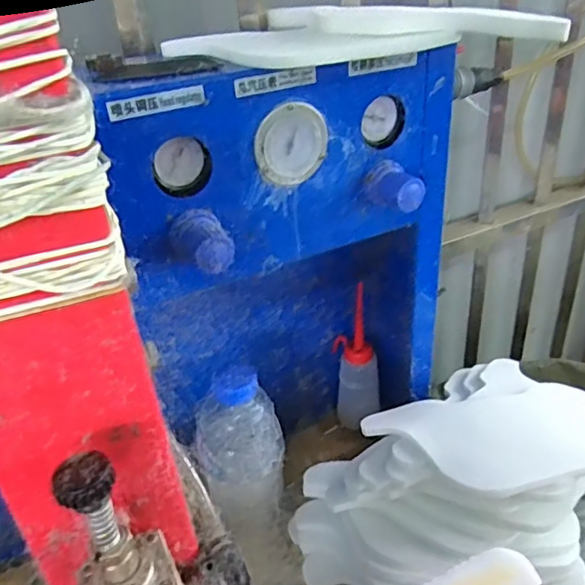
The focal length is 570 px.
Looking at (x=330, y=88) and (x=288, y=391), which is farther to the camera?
(x=288, y=391)

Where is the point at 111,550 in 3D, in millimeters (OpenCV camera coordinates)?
(-63, 89, 199)

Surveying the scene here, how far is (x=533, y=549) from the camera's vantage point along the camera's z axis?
1.496 feet

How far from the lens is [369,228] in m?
0.473

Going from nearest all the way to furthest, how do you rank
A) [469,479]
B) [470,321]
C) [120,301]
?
[120,301], [469,479], [470,321]

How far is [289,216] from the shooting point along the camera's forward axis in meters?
0.434

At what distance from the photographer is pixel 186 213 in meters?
0.392

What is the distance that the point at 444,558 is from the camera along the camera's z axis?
46.0 cm

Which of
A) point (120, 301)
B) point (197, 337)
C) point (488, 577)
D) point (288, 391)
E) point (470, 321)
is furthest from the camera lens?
point (470, 321)

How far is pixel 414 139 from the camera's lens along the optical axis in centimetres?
46.1

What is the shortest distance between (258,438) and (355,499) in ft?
0.342

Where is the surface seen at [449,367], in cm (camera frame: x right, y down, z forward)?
(23.7, 11.3, 85.6)

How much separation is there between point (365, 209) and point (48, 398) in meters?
0.325

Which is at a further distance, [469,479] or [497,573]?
[469,479]

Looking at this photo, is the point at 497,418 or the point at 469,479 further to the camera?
the point at 497,418

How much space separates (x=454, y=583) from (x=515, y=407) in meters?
0.250

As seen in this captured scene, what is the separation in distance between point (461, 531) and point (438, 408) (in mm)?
111

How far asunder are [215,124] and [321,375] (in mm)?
378

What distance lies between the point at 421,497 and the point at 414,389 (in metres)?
0.126

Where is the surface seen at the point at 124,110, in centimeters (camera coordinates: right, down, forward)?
(-10.2, -11.0, 34.6)

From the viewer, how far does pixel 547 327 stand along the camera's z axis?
3.034ft

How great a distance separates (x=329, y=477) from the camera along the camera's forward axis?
1.781 ft

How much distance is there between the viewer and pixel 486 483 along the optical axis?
1.496ft
